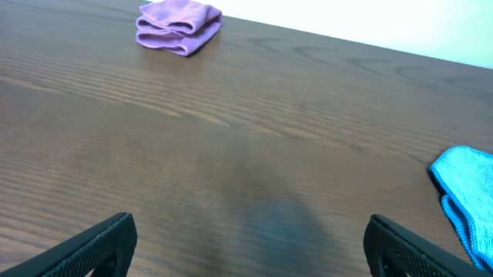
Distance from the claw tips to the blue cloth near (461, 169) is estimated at 33.8 centimetres.
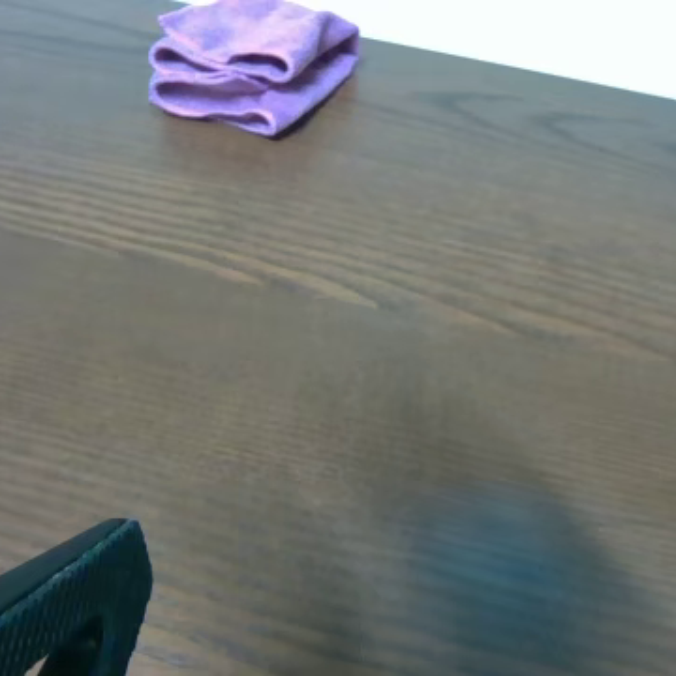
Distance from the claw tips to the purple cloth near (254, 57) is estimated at 39.5 centimetres.
